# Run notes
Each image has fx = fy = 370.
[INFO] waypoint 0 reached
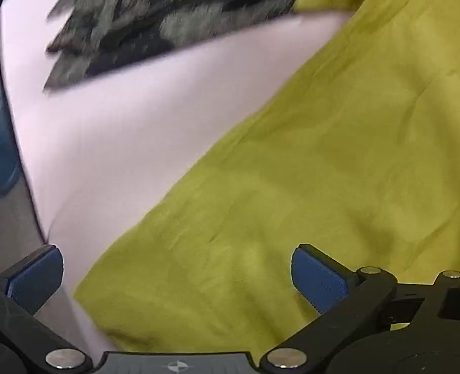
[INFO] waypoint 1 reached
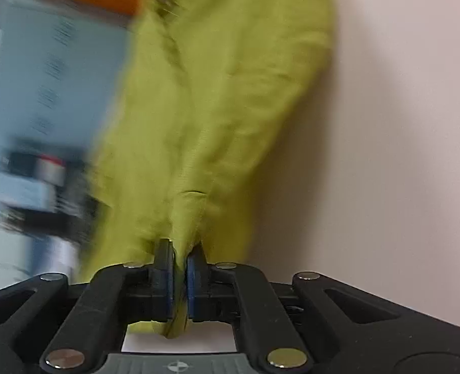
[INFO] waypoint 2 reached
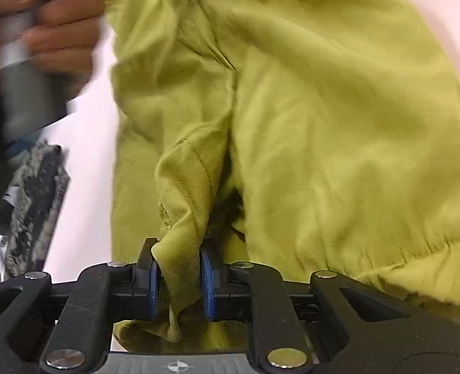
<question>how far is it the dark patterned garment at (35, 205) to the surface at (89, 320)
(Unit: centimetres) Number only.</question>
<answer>49.6</answer>
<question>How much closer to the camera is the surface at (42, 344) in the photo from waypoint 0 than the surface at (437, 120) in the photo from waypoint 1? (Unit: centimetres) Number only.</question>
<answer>11.4</answer>
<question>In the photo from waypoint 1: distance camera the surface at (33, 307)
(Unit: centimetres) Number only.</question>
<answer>7.0</answer>
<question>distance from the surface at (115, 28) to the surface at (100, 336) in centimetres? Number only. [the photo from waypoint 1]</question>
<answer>68.1</answer>
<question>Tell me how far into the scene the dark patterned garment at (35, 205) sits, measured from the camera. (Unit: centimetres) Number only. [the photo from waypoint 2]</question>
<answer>49.7</answer>
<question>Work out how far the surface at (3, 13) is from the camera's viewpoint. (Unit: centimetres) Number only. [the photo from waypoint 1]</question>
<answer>53.8</answer>
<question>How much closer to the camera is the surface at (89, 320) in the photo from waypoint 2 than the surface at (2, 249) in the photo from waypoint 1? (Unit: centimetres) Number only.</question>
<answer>232.1</answer>
